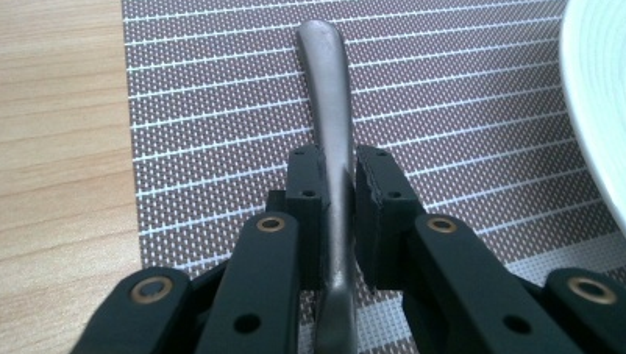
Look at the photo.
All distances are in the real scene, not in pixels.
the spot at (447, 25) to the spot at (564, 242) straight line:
10.3 centimetres
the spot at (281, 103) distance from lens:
12.7 centimetres
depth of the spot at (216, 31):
13.8 centimetres
